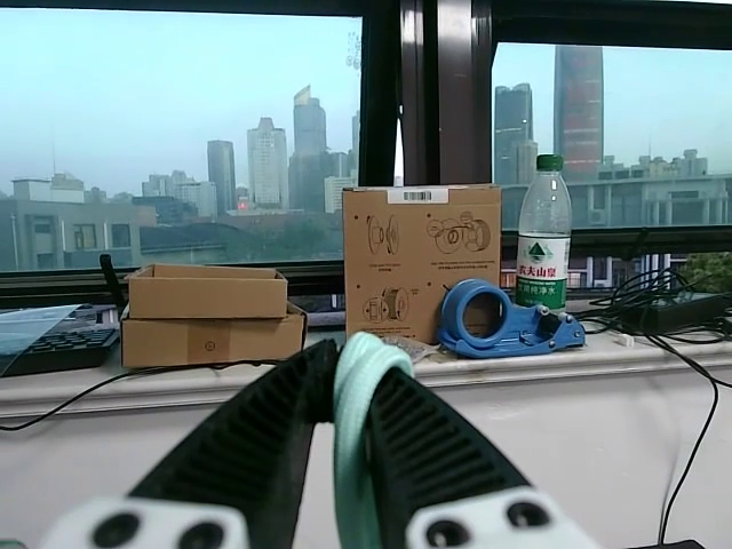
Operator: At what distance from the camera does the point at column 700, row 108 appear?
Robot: 26.7 inches
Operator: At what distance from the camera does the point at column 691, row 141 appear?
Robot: 26.9 inches
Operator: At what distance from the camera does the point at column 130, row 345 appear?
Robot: 16.6 inches
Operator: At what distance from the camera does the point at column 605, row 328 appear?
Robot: 17.8 inches
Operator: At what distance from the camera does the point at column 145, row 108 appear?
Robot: 24.8 inches
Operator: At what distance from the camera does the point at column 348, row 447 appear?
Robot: 4.4 inches
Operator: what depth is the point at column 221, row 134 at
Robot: 25.3 inches
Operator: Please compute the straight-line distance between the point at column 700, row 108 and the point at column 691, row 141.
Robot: 1.7 inches
